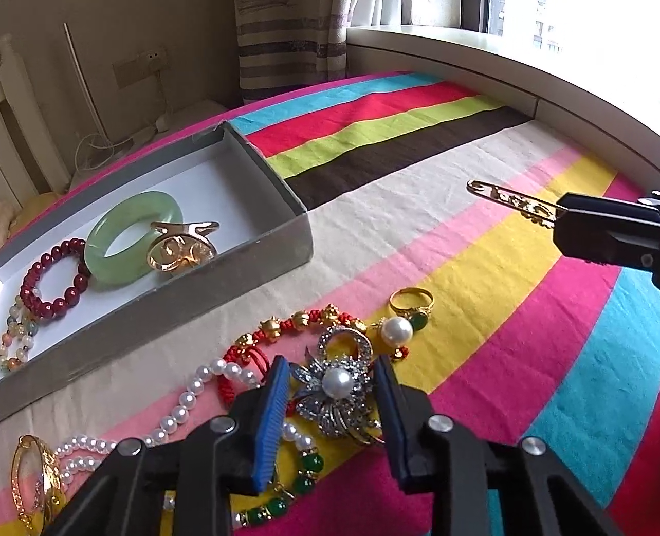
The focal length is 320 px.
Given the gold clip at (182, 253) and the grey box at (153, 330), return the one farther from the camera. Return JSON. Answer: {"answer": "gold clip"}
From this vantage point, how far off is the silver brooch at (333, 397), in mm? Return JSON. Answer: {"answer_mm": 108}
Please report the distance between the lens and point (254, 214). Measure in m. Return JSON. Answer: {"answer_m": 0.200}
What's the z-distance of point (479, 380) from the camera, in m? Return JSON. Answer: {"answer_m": 0.120}
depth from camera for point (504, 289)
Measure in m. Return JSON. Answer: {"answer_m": 0.149}
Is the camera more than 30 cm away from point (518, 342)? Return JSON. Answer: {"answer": false}
